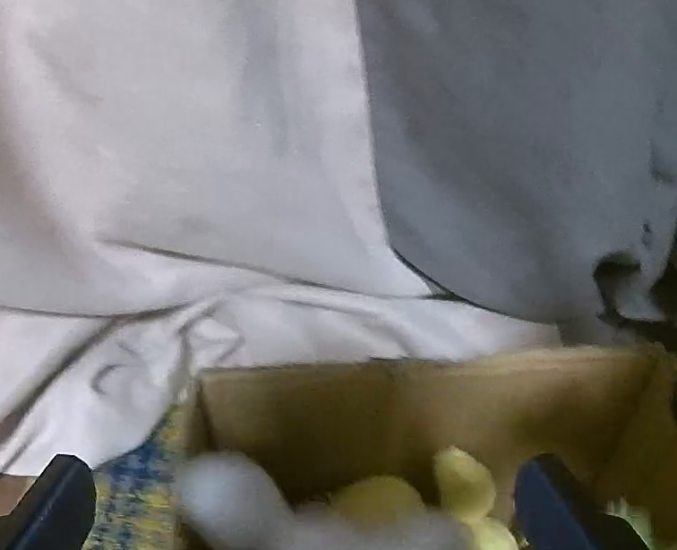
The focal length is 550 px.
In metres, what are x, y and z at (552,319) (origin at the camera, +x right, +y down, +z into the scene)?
(0.178, 0.035, 0.434)

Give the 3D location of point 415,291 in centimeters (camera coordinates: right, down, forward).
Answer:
(6.2, 1.3, 44.0)

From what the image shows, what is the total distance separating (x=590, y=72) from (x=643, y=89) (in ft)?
0.119

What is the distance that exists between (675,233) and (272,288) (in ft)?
1.066

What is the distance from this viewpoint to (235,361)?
43.1 cm

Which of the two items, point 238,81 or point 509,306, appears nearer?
point 238,81

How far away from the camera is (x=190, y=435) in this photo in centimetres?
20.0

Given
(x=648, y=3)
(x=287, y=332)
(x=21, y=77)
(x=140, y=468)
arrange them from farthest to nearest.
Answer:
(x=287, y=332)
(x=140, y=468)
(x=21, y=77)
(x=648, y=3)

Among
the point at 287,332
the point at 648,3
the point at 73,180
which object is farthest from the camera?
the point at 287,332

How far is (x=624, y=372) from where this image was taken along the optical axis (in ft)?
0.833

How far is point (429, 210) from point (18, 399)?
1.051 ft

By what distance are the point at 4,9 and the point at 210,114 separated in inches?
5.63

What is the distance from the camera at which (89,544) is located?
300 millimetres

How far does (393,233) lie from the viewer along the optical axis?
16.50 inches

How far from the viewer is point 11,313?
1.076 feet

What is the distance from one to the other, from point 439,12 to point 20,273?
0.961 feet

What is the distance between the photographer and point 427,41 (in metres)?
0.312

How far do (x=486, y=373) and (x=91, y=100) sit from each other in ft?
0.837

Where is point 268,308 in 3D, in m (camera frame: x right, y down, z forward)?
(-0.053, 0.025, 0.416)

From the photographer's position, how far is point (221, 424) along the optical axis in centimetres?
24.1

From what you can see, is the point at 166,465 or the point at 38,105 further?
the point at 166,465

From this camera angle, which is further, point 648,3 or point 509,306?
point 509,306

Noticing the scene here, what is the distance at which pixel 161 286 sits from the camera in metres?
0.382
